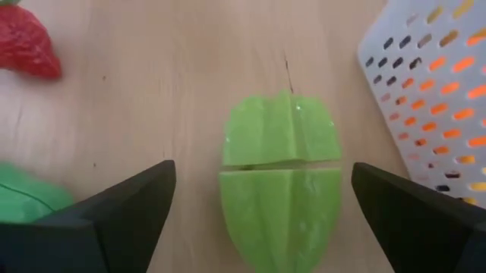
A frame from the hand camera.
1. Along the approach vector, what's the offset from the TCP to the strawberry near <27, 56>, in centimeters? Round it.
2 cm
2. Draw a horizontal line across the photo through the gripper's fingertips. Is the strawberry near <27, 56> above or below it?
above
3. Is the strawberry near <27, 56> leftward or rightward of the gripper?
left
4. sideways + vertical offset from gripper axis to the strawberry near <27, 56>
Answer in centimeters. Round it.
left 11 cm and up 5 cm
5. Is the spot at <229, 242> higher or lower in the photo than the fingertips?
lower
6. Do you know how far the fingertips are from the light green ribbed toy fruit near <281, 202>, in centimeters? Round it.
2 cm
